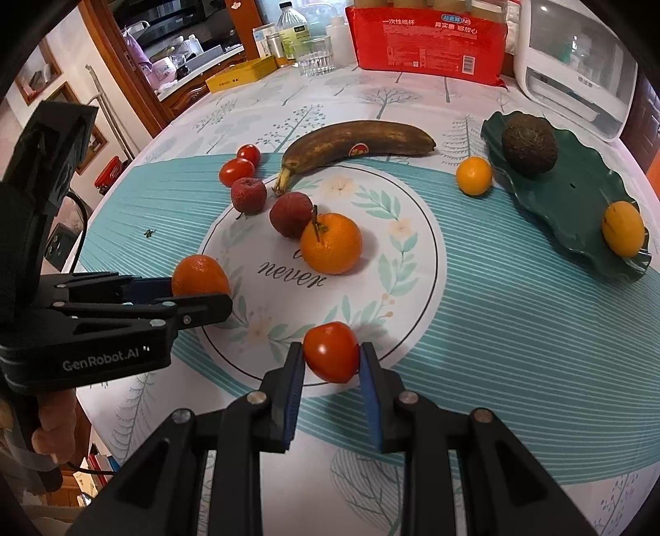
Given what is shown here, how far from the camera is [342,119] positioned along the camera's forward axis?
264mm

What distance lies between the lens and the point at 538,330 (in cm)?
12.4

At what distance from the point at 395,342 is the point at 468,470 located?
9.3 cm

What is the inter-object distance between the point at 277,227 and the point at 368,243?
6.6 centimetres

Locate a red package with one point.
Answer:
(429,37)

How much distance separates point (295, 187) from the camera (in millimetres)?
217

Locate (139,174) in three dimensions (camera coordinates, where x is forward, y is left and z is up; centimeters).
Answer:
(34.1, 36.2, 20.6)

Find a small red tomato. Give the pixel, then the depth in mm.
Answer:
[332, 352], 107 mm

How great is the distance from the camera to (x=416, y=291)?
154 mm

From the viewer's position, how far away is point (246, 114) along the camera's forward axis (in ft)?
1.092

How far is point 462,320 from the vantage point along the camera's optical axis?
140 millimetres

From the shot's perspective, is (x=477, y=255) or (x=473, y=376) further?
(x=477, y=255)

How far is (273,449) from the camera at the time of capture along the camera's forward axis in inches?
2.56

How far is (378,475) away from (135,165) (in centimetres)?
64.5

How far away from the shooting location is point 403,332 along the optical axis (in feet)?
0.473

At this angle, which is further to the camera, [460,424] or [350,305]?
[350,305]

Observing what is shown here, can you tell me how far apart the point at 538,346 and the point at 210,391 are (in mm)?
223

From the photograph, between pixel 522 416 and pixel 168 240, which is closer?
pixel 522 416

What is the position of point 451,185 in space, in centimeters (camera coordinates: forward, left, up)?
(18.8, -10.4, 8.4)
